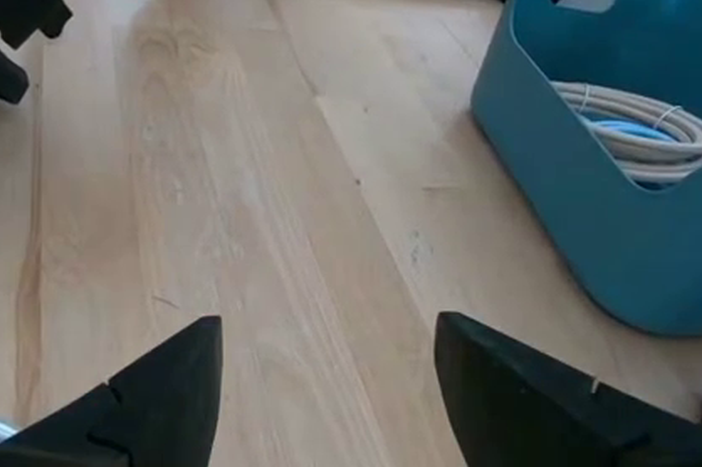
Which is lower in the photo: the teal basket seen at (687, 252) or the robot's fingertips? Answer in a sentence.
The robot's fingertips are lower in the photo.

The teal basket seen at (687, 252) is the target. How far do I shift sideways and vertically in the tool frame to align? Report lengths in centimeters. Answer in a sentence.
To center the teal basket seen at (687, 252) on the tool axis, the gripper moves 19.4 cm right and 4.2 cm down.

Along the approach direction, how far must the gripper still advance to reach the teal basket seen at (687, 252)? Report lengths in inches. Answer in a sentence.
Only counting the approach direction, the teal basket seen at (687, 252) is forward of the fingertip plane by 6.0 in.

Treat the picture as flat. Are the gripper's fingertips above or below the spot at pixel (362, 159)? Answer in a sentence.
The gripper's fingertips appear below the spot at pixel (362, 159) in the picture.

